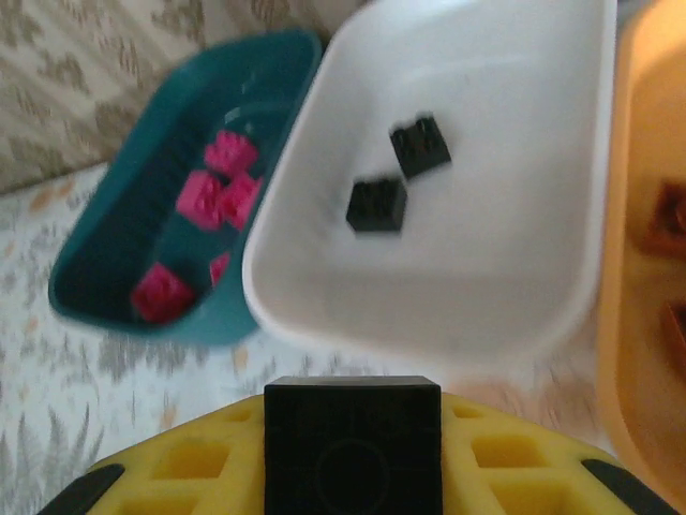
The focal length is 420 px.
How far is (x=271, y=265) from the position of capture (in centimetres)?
22.7

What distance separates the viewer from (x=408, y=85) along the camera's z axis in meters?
0.317

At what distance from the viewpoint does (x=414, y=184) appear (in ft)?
0.913

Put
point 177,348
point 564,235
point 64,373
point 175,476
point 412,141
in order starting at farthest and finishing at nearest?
point 64,373
point 177,348
point 412,141
point 564,235
point 175,476

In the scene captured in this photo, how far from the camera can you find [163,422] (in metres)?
0.274

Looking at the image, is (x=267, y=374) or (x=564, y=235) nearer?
(x=564, y=235)

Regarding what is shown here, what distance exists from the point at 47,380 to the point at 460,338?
0.332 metres

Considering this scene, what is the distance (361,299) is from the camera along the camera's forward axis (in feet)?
0.832

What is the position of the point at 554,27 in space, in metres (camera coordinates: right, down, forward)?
(0.127, -0.140, 0.252)

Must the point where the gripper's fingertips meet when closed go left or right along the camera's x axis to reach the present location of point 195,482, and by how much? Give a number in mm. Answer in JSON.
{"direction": "left", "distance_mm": 22}

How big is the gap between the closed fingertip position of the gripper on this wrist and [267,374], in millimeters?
178

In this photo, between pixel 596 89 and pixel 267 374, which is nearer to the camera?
pixel 596 89

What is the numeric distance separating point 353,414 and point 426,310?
0.173 metres

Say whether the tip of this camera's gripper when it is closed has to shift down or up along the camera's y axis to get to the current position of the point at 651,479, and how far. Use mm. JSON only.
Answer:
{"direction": "down", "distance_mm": 27}

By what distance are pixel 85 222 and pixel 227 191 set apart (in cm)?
10.7

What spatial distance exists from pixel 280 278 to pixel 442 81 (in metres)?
0.194

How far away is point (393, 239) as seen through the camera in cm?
26.4

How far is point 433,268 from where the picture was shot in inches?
9.65

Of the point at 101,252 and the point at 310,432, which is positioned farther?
the point at 101,252

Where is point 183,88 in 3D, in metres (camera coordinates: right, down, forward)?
(-0.140, -0.146, 0.359)

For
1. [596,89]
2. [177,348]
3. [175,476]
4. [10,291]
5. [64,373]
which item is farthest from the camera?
[10,291]

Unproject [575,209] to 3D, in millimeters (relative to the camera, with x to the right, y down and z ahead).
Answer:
(124, -26, 224)

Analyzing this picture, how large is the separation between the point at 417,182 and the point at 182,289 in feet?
0.594

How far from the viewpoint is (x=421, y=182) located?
276 mm

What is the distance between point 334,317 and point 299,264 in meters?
0.039

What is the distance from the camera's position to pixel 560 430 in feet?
0.612

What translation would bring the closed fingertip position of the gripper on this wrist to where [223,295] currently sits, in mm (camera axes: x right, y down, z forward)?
(-66, -15, 127)
